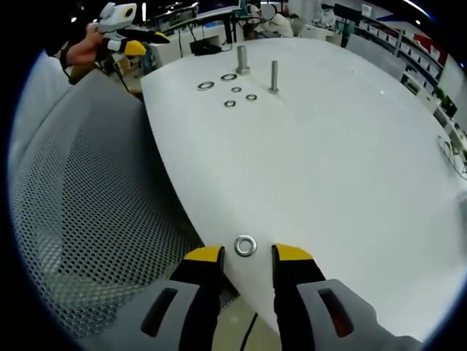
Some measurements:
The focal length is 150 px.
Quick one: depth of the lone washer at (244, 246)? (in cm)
roughly 12.8 cm
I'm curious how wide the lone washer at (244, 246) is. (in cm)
roughly 2.0 cm
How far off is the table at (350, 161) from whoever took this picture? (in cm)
roughly 15.8 cm
